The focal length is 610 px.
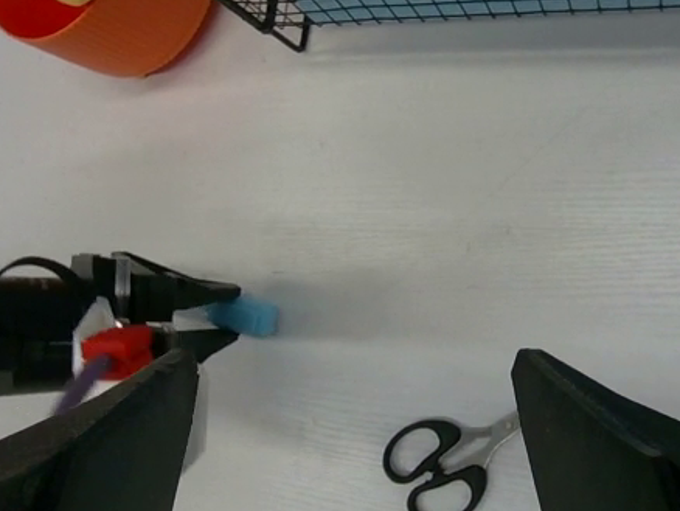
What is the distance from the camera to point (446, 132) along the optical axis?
0.358 metres

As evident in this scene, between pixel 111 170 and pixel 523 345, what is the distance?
1.128ft

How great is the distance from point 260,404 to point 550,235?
21.4 centimetres

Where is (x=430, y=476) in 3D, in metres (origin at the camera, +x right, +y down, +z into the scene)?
(0.052, 0.126, 0.345)

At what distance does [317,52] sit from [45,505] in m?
0.368

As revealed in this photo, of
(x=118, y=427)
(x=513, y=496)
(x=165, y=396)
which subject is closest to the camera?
(x=118, y=427)

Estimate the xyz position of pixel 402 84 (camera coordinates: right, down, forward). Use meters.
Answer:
(0.039, -0.104, 0.374)

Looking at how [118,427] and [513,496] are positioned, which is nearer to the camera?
[118,427]

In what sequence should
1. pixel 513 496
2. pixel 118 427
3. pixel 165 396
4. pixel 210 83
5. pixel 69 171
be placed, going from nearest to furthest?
pixel 118 427, pixel 165 396, pixel 513 496, pixel 210 83, pixel 69 171

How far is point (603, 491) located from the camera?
0.093m

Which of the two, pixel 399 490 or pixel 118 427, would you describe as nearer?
pixel 118 427

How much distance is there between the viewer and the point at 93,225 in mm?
492

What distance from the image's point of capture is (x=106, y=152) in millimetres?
493

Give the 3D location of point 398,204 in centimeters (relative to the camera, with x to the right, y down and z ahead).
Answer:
(3.5, -3.1, 36.9)

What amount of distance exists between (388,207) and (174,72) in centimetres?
21.0

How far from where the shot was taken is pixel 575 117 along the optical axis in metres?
0.324

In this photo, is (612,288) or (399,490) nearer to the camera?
(612,288)

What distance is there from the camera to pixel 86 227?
496mm

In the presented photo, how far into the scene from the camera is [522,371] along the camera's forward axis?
0.139 metres

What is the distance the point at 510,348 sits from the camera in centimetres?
33.0

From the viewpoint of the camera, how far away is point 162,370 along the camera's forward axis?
0.129m

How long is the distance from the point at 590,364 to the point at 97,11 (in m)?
0.350

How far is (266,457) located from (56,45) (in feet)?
0.976
